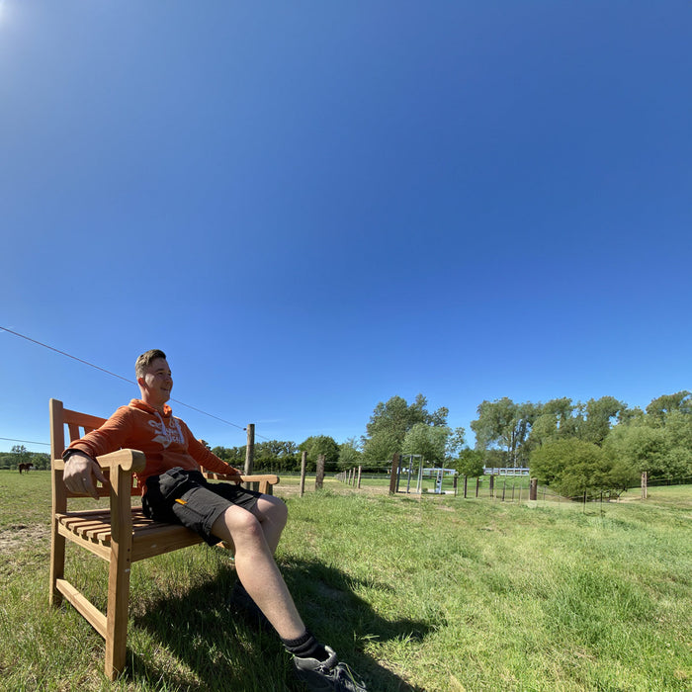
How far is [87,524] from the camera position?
1.59m

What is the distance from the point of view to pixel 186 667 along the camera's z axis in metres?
1.39

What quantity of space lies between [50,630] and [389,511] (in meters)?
5.54

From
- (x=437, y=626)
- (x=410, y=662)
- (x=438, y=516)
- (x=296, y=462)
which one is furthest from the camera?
(x=296, y=462)

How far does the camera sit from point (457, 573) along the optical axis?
2.70 m

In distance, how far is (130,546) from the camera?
1.30m

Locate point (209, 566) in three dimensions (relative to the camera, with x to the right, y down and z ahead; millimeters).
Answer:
(-944, 1523, 2359)

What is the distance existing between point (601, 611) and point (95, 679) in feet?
8.49

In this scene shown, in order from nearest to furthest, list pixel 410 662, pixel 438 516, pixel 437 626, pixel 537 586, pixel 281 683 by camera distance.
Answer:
1. pixel 281 683
2. pixel 410 662
3. pixel 437 626
4. pixel 537 586
5. pixel 438 516

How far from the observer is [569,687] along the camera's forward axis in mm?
1348

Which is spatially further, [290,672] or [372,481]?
[372,481]

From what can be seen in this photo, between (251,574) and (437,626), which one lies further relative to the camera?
(437,626)

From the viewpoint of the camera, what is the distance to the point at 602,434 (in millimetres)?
47719

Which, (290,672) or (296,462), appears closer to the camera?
(290,672)

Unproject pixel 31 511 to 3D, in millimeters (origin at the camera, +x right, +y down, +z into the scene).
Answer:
(-4419, 2324, 4805)

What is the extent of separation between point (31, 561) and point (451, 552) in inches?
139

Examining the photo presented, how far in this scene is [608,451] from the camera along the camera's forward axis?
17.6 metres

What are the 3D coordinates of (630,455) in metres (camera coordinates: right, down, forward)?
(26.83, 10.31, 32.31)

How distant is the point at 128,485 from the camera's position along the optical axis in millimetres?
1276

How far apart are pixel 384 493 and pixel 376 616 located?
11.4 meters

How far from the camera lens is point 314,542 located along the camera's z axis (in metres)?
3.46

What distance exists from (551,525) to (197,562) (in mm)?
5873

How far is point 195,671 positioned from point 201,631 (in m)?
0.28
